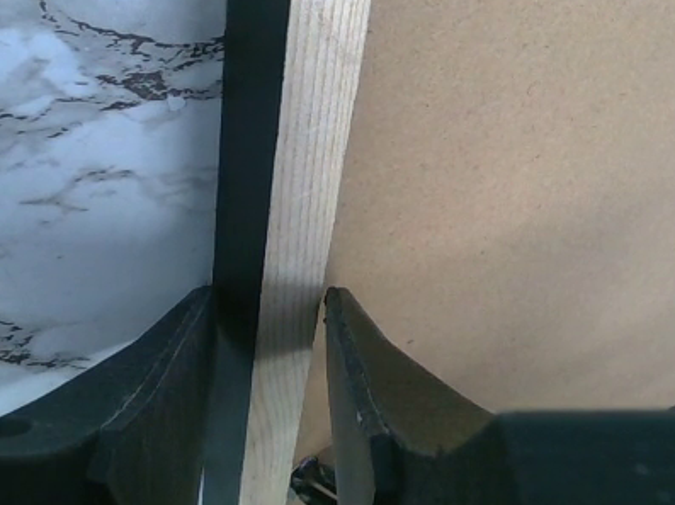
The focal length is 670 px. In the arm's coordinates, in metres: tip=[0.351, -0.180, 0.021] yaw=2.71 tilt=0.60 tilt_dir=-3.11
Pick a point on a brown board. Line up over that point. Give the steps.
Brown board: at (589, 204)
Where the gripper would land: (267, 301)
Gap right in the image ≈ 0.109 m
Gap up in the image ≈ -0.012 m (as if seen from straight overhead; perspective puts the point's pixel above the landing spot)
Image right, in the arm's axes = (cos(yaw), sin(yaw)) = (cos(2.71), sin(2.71)) = (-0.908, 0.418)
Image up, in the arm's axes = (-sin(yaw), cos(yaw)) = (-0.418, -0.908)
Move = gap right × image right + gap up × image up = 0.109 × (-0.908, 0.418) + (-0.012) × (-0.418, -0.908) = (-0.094, 0.056) m
Goal = tip + move = (0.351, -0.180) + (-0.094, 0.056) = (0.257, -0.124) m
Distance to move = √((-0.094)² + 0.056²) = 0.109 m
Lined up before moving (within 0.02 m)? 0.109 ≥ 0.02, so no
